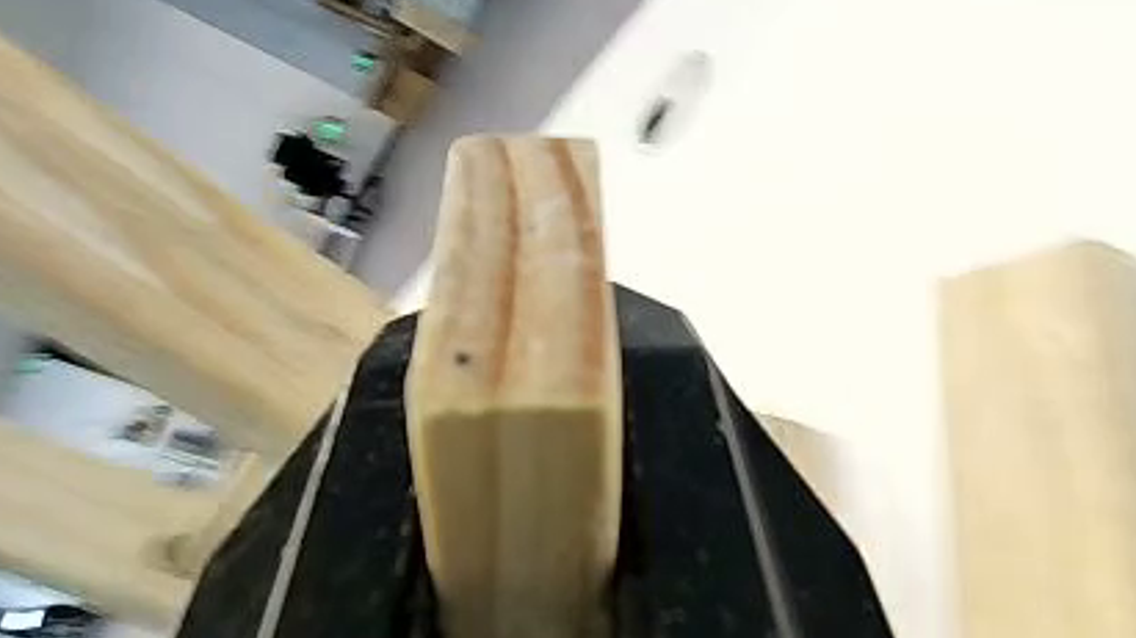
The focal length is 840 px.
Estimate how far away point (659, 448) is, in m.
0.065
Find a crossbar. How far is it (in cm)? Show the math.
Location: (521, 283)
Edges: (418, 510), (620, 510)
Apparent span = 620 - 418 = 202 px
Actual span ≈ 1.4 cm
Depth = focal length · actual span / apparent span = 840 · 1.4 / 202 = 5.8 cm
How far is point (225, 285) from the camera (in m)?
0.156
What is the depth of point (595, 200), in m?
0.072
